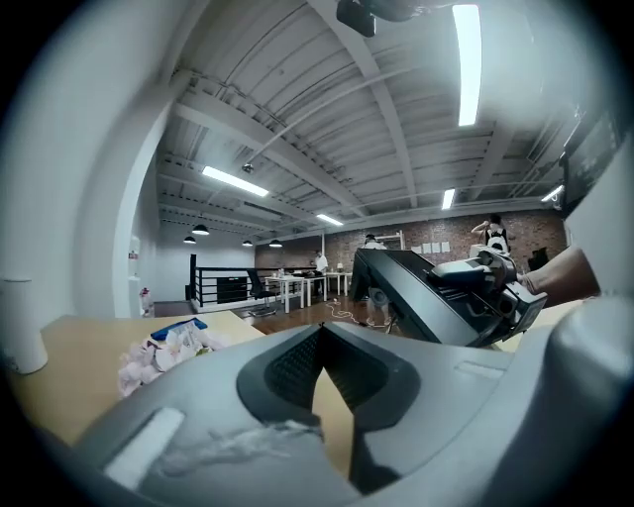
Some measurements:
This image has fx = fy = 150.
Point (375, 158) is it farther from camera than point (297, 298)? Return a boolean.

False

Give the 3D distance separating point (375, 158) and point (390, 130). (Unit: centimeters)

99 cm

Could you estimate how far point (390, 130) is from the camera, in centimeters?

146 cm

